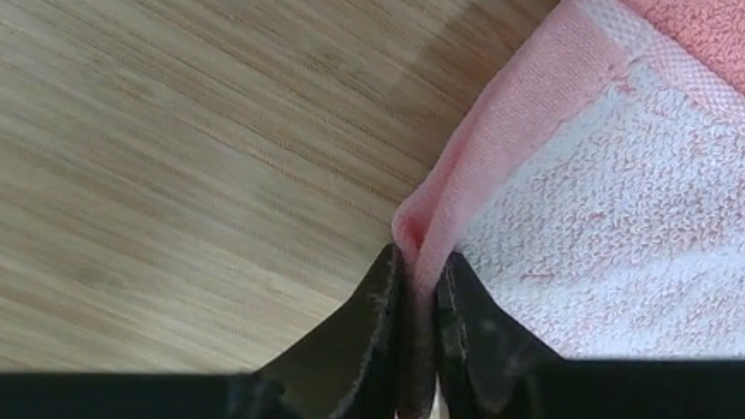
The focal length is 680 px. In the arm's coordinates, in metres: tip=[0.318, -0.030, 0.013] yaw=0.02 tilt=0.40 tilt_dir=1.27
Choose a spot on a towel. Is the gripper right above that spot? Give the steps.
Towel: at (723, 158)
Where the gripper would land: (422, 266)
Offset right in the image ~ 0.064 m
Offset up in the image ~ 0.025 m
Image right, in the arm's axes = (cos(yaw), sin(yaw)) = (cos(0.02), sin(0.02)) = (1.000, 0.020)
Image up, in the arm's axes = (-sin(yaw), cos(yaw)) = (-0.020, 1.000)
Move = offset right * image right + offset up * image up = 0.064 * (1.000, 0.020) + 0.025 * (-0.020, 1.000) = (0.064, 0.026) m
Goal = tip + move = (0.318, -0.030) + (0.064, 0.026) = (0.382, -0.004) m
Length of the move = sqrt(0.064**2 + 0.026**2) = 0.069 m
Lined up (within 0.02 m)? 0.069 >= 0.02, so no
